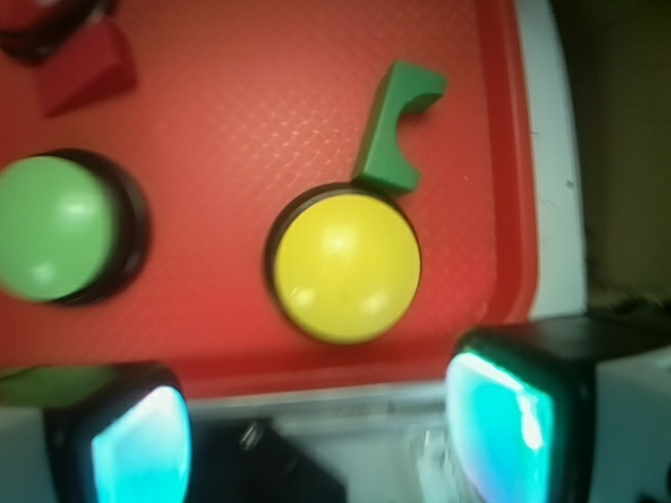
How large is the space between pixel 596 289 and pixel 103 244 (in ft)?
0.937

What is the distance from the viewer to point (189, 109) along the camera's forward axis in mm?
194

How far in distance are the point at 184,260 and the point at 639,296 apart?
0.265 metres

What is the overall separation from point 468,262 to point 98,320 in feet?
0.715

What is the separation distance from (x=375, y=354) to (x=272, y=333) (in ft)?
0.197

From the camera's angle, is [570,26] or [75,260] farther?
[570,26]

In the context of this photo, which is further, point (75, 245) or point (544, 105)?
point (544, 105)

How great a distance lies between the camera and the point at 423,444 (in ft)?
0.655

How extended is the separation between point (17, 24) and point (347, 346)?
0.254m

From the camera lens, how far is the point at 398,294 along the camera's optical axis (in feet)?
0.538

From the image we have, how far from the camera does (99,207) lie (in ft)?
0.514

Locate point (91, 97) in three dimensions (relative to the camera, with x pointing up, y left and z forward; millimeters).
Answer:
(87, 137, 184)

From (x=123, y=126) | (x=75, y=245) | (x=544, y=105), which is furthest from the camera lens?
(x=544, y=105)

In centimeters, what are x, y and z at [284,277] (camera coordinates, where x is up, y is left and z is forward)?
(-1.2, 2.3, 15.9)

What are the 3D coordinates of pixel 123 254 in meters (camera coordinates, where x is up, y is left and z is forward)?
(-0.002, 0.108, 0.172)

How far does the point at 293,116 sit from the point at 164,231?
9.8 centimetres

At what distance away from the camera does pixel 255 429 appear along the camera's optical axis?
185 millimetres

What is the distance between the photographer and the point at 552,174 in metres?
0.221

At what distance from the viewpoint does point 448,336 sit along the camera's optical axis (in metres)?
0.212

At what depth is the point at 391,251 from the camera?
163 millimetres

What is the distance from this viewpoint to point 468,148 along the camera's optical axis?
21.4 centimetres

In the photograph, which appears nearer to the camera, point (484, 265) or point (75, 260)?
point (75, 260)

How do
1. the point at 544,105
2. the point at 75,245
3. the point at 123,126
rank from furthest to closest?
the point at 544,105 > the point at 123,126 > the point at 75,245
